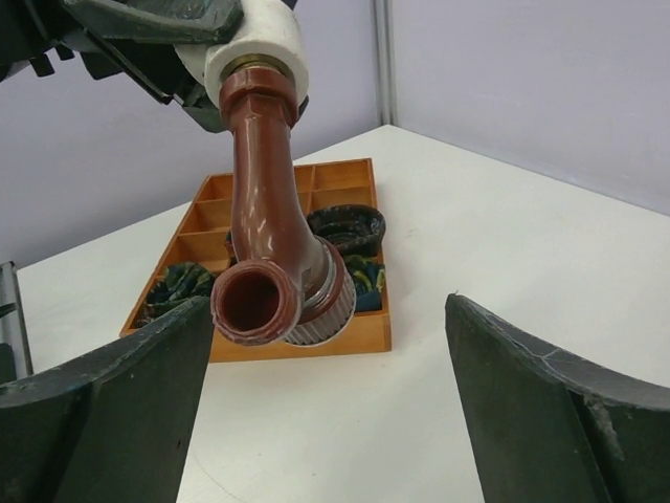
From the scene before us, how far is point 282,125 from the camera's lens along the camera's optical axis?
5.96 inches

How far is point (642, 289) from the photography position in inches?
18.08

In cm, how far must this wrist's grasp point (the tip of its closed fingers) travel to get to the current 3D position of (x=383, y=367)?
28.9

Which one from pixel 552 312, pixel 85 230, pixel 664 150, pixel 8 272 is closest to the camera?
pixel 552 312

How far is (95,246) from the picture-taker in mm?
667

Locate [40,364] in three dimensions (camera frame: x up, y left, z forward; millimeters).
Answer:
(-121, 317, 480)

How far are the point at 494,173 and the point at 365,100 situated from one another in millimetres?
332

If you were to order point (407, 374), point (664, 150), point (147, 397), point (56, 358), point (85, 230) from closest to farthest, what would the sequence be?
point (147, 397) → point (407, 374) → point (56, 358) → point (664, 150) → point (85, 230)

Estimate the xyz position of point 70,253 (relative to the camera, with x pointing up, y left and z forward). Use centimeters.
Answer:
(-0.2, 39.2, 66.5)

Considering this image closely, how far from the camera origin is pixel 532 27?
2.064ft

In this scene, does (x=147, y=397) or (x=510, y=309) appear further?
(x=510, y=309)

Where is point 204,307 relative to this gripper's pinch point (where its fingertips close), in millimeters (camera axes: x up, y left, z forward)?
(0, 38, -9)

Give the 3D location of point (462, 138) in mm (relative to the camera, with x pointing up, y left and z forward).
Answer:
(203, -230, 818)

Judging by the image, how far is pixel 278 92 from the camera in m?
0.153

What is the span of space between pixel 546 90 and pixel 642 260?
0.288 meters

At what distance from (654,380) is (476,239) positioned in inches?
9.71

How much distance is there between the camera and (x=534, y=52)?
642mm

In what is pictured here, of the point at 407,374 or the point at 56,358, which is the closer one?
the point at 407,374

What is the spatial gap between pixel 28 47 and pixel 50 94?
43.2 cm

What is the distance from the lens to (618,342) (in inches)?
16.14

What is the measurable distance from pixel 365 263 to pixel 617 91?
0.407m

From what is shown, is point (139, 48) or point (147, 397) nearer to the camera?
point (147, 397)

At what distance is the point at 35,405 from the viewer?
0.063 m

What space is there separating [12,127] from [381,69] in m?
0.626

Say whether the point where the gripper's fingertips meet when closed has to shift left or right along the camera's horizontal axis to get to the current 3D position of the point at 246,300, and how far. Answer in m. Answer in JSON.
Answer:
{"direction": "left", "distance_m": 0.019}

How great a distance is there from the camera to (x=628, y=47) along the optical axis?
0.544 metres

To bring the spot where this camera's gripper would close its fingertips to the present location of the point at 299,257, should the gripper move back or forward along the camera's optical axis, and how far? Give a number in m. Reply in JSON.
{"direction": "back", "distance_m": 0.021}
